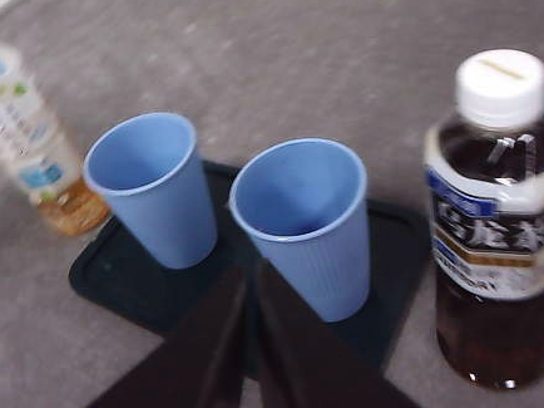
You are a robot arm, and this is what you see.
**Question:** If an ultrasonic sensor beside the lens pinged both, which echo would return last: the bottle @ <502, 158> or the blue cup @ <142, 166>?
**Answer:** The blue cup

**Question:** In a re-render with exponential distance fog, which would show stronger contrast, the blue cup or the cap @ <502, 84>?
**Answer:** The cap

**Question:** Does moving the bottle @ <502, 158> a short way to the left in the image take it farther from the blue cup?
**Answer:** No

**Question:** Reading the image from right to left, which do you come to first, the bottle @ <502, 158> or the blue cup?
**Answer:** The bottle

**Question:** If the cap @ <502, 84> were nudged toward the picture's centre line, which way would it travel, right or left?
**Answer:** Left

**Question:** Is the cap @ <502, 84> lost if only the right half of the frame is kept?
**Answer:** No

